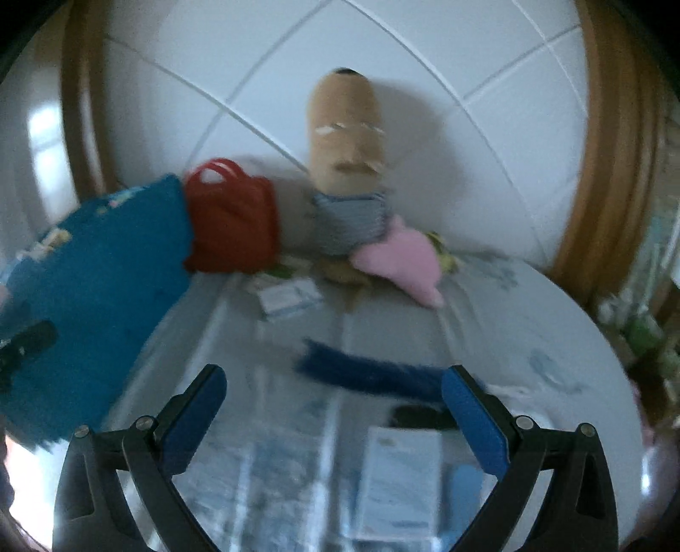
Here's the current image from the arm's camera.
- distance from camera to the surface at (417,122)?
- 52.7 centimeters.
- Say how much deeper the surface at (270,138) sits than the surface at (424,409).
- 23.7 centimeters.
- The surface at (484,281) — depth?
- 61.0 centimeters.
- Need depth of the surface at (320,455) from the camera.
- 31.5 centimeters.
